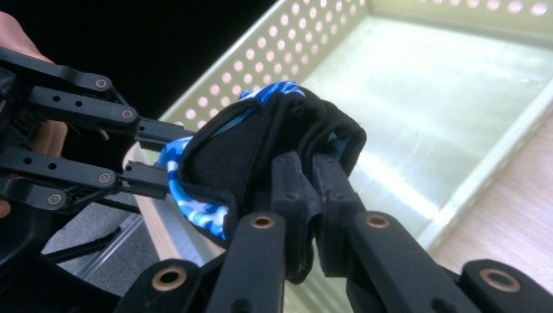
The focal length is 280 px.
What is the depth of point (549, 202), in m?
0.162
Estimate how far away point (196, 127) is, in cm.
25.9
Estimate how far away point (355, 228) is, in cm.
6.7
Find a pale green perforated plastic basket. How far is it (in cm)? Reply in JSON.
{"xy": [432, 68], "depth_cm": 24.2}
